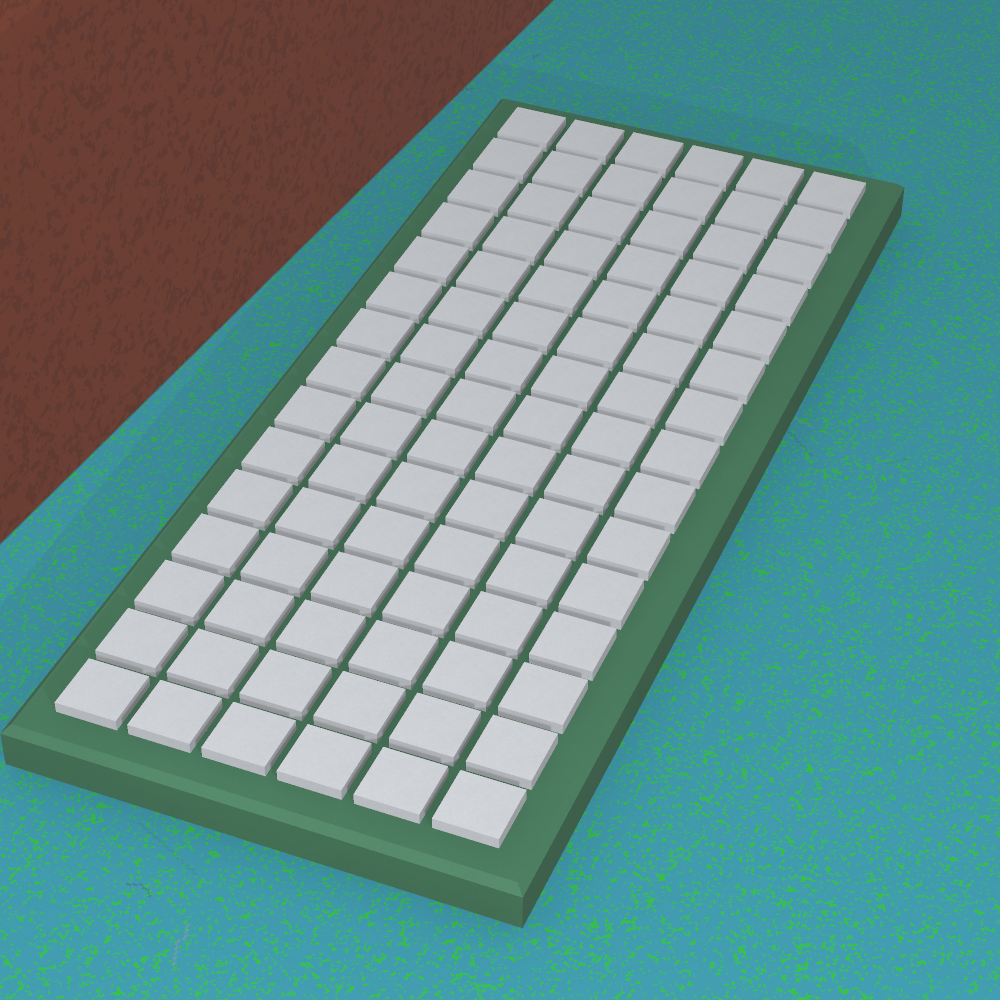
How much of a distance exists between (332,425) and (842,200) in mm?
178

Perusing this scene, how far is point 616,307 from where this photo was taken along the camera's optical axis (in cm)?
72.0

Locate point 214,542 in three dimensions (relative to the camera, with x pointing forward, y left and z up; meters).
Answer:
(0.644, 0.071, -0.011)

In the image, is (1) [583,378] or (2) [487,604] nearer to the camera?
(2) [487,604]

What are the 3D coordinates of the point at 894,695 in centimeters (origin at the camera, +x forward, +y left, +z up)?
(62.6, -9.5, -4.7)

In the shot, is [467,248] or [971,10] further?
[971,10]

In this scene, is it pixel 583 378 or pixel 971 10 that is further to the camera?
pixel 971 10

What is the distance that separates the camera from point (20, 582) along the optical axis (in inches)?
25.90

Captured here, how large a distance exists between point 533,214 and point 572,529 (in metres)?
0.14

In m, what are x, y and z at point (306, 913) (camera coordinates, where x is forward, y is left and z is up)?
(0.574, 0.043, -0.091)

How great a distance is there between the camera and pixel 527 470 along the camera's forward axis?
0.67m

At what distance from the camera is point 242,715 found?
597mm

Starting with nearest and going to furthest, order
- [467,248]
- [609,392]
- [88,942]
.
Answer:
[88,942], [609,392], [467,248]

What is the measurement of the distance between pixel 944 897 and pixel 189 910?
0.548 feet

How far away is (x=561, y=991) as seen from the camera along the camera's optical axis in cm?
55.7

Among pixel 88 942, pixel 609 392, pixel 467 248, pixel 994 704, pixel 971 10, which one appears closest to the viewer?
pixel 88 942

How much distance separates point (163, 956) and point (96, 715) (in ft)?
0.20

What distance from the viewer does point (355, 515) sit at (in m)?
0.65

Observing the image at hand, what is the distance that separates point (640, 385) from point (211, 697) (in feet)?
0.52

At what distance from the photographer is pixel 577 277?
0.73 m

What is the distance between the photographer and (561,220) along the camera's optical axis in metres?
0.75

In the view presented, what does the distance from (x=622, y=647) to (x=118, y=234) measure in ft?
2.15

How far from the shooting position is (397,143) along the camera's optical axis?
1458mm
